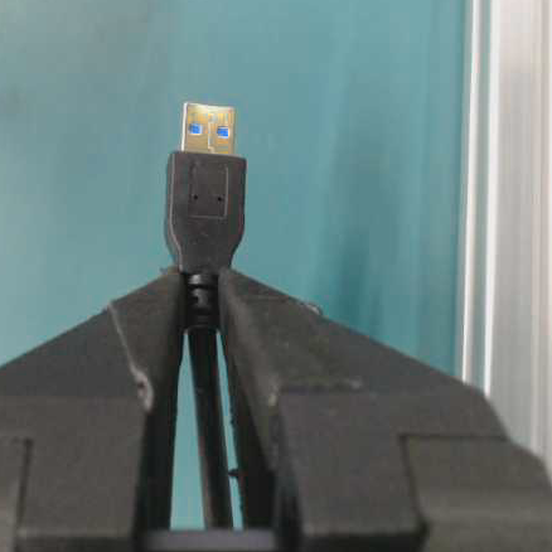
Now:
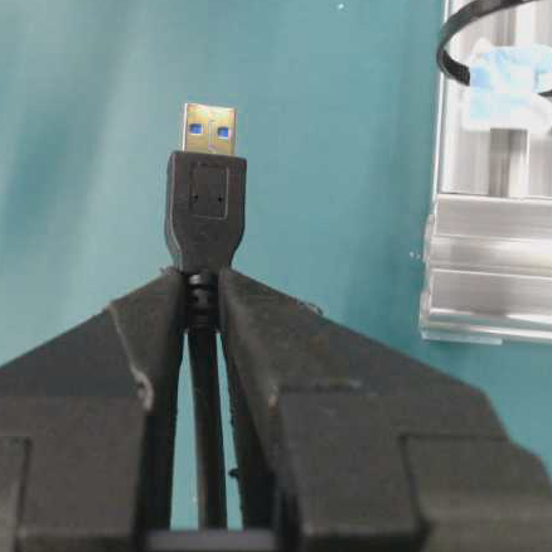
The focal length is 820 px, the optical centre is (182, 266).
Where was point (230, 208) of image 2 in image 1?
moved
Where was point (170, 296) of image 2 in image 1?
on the gripper
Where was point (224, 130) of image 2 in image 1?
moved
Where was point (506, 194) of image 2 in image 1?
out of view
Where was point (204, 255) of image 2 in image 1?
moved
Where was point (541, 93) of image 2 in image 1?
out of view
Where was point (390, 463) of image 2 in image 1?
on the gripper
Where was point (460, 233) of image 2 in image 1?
out of view
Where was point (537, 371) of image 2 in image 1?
out of view
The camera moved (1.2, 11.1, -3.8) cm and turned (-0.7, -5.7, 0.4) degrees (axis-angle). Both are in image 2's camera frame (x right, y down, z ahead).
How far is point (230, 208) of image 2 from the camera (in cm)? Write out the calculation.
In image 1: it moved, so can't triangulate
Estimated depth ≈ 16.5 cm
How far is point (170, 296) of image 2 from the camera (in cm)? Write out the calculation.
In image 1: it moves with the camera, so can't triangulate
Estimated depth ≈ 13.3 cm
